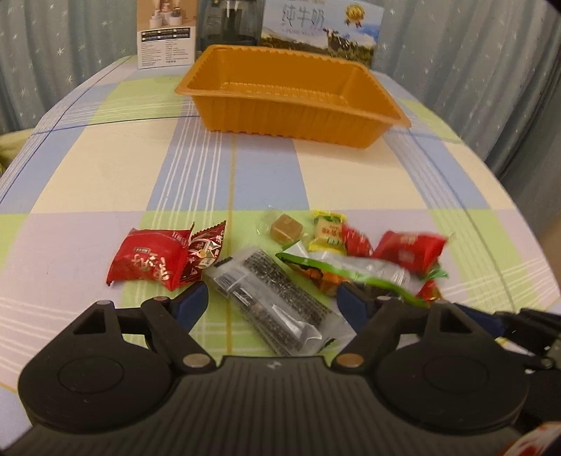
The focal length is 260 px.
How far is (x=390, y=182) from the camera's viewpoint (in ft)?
0.938

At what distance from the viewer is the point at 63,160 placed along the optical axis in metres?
0.242

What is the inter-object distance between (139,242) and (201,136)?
7.21 inches

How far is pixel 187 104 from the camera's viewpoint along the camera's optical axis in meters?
0.348

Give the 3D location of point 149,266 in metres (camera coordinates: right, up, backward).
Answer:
(-0.078, -0.028, -0.150)

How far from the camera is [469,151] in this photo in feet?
1.309

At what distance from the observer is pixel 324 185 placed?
26.5 cm

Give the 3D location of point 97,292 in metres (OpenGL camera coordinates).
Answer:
(-0.130, -0.052, -0.157)

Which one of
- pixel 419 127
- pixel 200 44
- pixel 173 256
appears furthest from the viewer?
pixel 200 44

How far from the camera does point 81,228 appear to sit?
0.619 feet

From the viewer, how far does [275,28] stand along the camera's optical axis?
0.451 metres

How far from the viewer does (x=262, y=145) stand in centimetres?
29.6

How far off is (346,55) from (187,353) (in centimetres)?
65.0

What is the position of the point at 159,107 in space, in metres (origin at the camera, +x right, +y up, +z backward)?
(-0.171, 0.172, -0.338)

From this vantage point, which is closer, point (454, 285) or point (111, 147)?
point (454, 285)

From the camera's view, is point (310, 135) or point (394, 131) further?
point (394, 131)

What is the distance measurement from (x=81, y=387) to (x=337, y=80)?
488 mm

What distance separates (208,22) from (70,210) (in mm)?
471

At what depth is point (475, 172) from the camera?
350 millimetres

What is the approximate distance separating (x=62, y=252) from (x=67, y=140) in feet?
0.662

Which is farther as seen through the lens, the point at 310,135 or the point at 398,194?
the point at 310,135

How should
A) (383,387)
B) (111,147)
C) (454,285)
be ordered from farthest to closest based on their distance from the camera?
1. (111,147)
2. (454,285)
3. (383,387)

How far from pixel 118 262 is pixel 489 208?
446 millimetres
